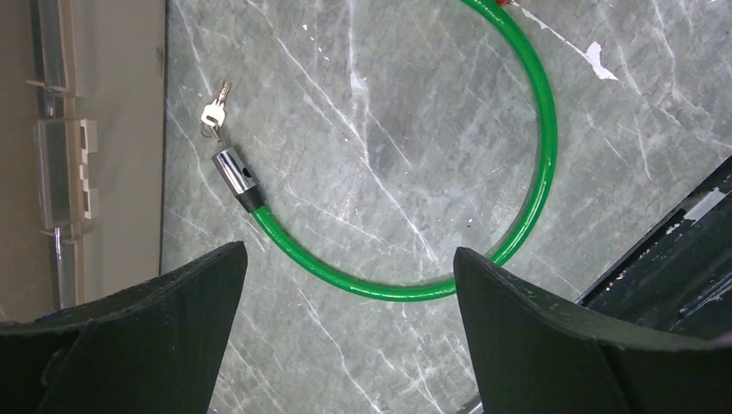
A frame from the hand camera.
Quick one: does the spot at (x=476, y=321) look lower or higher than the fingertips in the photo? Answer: lower
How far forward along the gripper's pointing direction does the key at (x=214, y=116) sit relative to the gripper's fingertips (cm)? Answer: about 19.0cm
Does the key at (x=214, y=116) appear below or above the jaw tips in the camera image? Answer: above
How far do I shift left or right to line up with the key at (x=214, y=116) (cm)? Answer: 12.9cm left
